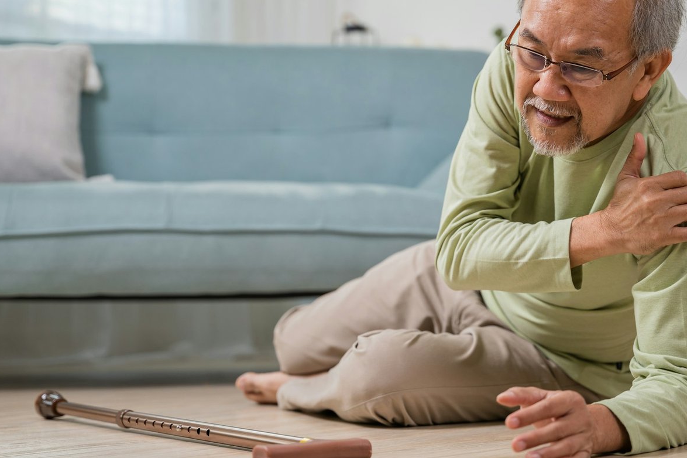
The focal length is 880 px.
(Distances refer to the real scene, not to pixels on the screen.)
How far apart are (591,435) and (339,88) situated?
1.84 metres

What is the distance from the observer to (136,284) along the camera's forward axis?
1.99m

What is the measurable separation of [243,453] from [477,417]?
466 millimetres

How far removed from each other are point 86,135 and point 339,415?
152 centimetres

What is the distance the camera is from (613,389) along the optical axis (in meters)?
1.42

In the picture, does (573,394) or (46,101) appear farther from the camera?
(46,101)

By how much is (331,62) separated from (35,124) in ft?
2.89

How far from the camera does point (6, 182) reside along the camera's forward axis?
2.42 m

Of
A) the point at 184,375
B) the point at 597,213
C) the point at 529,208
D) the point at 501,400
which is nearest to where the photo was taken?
the point at 501,400

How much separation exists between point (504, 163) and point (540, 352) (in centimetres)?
37

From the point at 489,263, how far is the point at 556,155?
174 mm

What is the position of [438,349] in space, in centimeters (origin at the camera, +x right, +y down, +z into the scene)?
(15, 19, 137)

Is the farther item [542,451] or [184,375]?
[184,375]

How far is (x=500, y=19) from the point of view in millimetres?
3518

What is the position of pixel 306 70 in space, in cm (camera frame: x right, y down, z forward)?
(-11, -49, 271)

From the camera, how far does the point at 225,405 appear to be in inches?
67.6

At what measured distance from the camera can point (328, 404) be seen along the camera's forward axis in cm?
146

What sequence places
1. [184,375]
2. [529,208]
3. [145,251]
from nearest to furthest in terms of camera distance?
1. [529,208]
2. [145,251]
3. [184,375]

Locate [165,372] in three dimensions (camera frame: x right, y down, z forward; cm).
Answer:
(-51, 41, 254)

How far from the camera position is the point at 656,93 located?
1239 mm

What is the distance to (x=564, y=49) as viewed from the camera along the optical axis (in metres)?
1.09

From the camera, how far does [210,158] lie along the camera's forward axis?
265 centimetres

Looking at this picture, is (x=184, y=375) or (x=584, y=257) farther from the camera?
(x=184, y=375)
